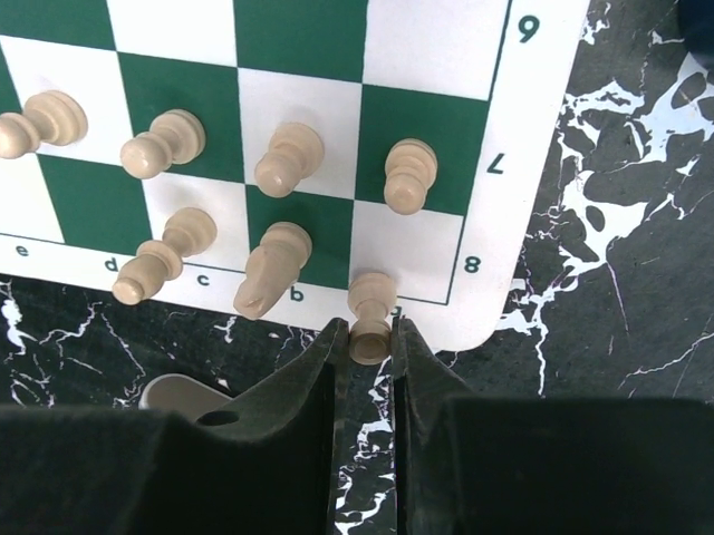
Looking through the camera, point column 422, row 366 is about 10.0 centimeters away.
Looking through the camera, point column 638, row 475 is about 3.0 centimeters away.
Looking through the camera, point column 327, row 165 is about 15.5 centimeters away.
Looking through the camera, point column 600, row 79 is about 12.7 centimeters away.
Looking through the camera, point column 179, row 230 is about 16.6 centimeters away.
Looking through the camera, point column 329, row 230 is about 16.8 centimeters away.
